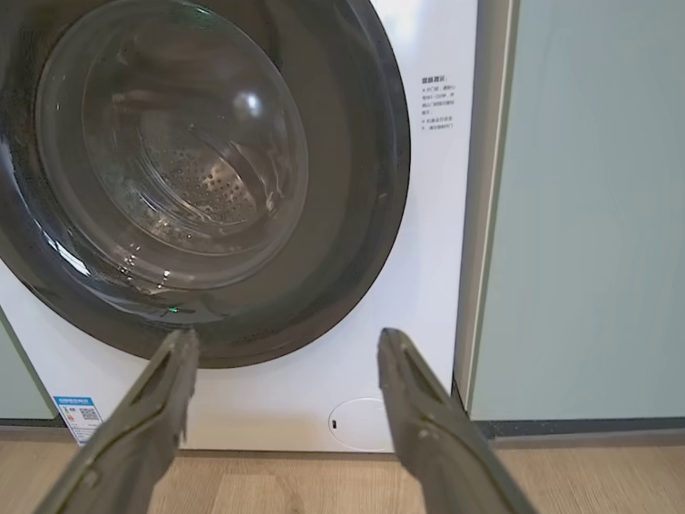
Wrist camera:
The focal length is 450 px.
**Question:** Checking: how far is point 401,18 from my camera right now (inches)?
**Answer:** 16.4

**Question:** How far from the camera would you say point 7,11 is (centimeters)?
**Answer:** 37.6

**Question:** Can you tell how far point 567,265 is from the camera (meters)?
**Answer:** 0.555

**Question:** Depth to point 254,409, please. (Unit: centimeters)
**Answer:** 64.6

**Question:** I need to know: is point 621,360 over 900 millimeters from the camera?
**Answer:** No

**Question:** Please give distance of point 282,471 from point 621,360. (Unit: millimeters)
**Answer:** 506

